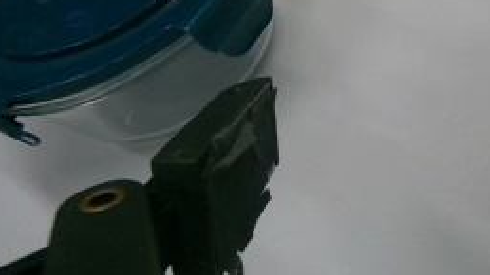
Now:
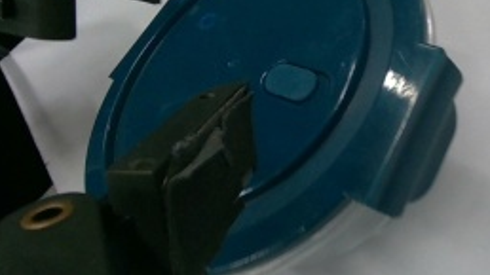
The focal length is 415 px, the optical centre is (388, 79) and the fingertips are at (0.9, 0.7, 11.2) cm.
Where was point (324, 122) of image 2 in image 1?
out of view
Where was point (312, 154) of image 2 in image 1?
[153, 11]
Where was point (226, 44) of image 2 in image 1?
out of view
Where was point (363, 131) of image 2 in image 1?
out of view
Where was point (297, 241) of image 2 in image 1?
[116, 68]
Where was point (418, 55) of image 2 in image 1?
out of view
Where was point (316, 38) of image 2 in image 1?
out of view
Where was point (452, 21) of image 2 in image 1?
out of view
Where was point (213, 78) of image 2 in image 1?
out of view
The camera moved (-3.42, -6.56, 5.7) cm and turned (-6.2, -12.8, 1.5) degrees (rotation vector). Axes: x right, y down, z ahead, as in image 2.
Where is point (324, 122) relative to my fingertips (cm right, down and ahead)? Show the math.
Match in image 1: out of view, so can't triangulate
Estimated depth ≈ 12.2 cm
Right of the camera = (x - centre x) · depth / focal length = (324 - 388) · 12.2 / 415 = -1.9 cm
Down from the camera = (y - centre y) · depth / focal length = (122 - 79) · 12.2 / 415 = 1.3 cm
From the fingertips = (right, down, depth) - fingertips = (-1.9, 1.3, 12.2) - (0.9, 0.7, 11.2) = (-2.8, 0.6, 1.0) cm
Between the fingers? maybe
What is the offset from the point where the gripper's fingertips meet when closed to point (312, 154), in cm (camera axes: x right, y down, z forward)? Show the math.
Match in image 1: (153, 11)
Lens distortion: small
Without the rotation = (153, 11) rotated by (6.2, 12.8, -1.5) degrees = (258, -23)
Parallax in y = -23 - 154 = -177 px
Pixels from centre = -23 - 79 = -102 px
Depth = (focal length · move down - pixels from centre · move ahead) / parallax = (415 · (-6.56) - (-102) · 5.7) / (-177) = (-2722.4 - (-581.4)) / (-177) = -2141 / (-177) = 12.1 cm
Right of the camera = (x - centre x) · depth / focal length = (312 - 388) · 12.1 / 415 = -2.2 cm
Down from the camera = (y - centre y) · depth / focal length = (154 - 79) · 12.1 / 415 = 2.2 cm
From the fingertips = (right, down, depth) - fingertips = (-2.2, 2.2, 12.1) - (0.9, 0.7, 11.2) = (-3.1, 1.5, 0.9) cm
Between the fingers? maybe
